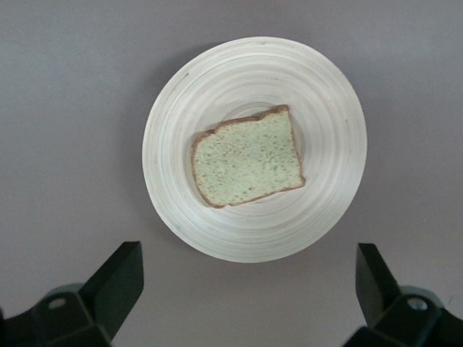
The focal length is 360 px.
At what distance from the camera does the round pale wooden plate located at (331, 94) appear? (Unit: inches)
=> 19.9 in or so.
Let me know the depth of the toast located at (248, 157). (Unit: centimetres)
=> The depth is 48.4 cm.
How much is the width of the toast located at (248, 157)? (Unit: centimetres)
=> My estimate is 14.3 cm.
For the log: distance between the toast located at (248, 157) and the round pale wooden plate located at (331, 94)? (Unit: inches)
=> 5.7 in
